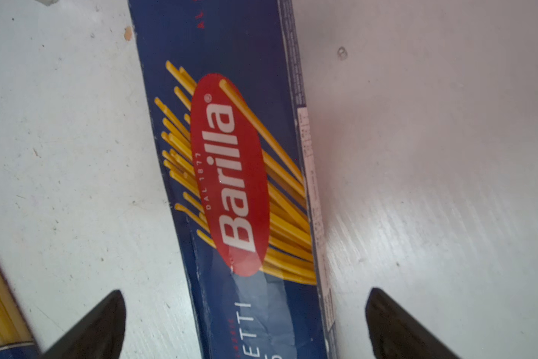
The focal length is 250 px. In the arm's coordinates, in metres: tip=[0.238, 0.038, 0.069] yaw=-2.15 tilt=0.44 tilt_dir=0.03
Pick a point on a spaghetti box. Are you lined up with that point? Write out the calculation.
Spaghetti box: at (238, 174)
Going straight down, the gripper lands at: (251, 271)
Gap right in the image ~ -0.006 m
Gap up in the image ~ 0.042 m
Image right, in the arm's axes = (cos(yaw), sin(yaw)) = (cos(-2.15), sin(-2.15)) = (-0.547, -0.837)
Image up, in the arm's axes = (-sin(yaw), cos(yaw)) = (0.837, -0.547)
Move = gap right * image right + gap up * image up = -0.006 * (-0.547, -0.837) + 0.042 * (0.837, -0.547) = (0.038, -0.018) m
Goal = tip + move = (0.238, 0.038) + (0.038, -0.018) = (0.276, 0.020) m
Distance to move = sqrt(0.038**2 + (-0.018)**2) = 0.042 m
Lined up (within 0.02 m)? 0.042 >= 0.02, so no
